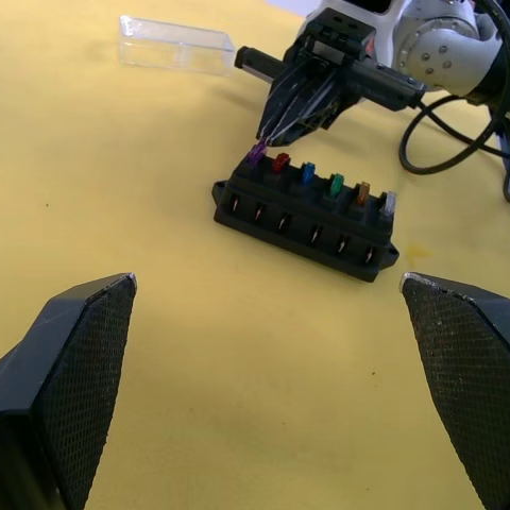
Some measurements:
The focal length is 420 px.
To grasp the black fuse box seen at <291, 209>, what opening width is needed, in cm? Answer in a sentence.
The black fuse box seen at <291, 209> measures 4.5 cm across.

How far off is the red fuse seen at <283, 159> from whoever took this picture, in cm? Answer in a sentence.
Looking through the camera, the red fuse seen at <283, 159> is about 23.1 cm away.

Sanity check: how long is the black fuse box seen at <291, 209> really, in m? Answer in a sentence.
In real life, the black fuse box seen at <291, 209> is about 0.093 m long.

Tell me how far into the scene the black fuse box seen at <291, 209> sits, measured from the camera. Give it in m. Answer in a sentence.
The black fuse box seen at <291, 209> has a depth from the camera of 0.226 m.

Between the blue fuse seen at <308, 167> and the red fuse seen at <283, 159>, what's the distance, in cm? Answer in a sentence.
The distance of the blue fuse seen at <308, 167> from the red fuse seen at <283, 159> is about 1.5 cm.

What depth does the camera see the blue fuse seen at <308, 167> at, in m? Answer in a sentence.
The blue fuse seen at <308, 167> is at a depth of 0.230 m.

